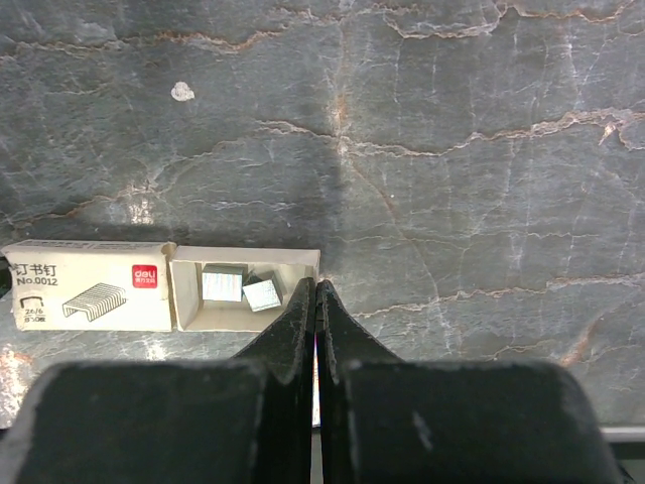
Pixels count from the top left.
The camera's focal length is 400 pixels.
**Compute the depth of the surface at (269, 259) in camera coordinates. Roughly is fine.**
Its depth is about 15 cm.

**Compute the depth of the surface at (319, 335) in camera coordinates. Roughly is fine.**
Its depth is about 9 cm.

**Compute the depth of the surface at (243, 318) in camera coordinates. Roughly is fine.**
Its depth is about 16 cm.

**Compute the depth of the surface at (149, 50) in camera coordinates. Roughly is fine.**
Its depth is about 12 cm.

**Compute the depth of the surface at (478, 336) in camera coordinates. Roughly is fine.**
Its depth is about 18 cm.

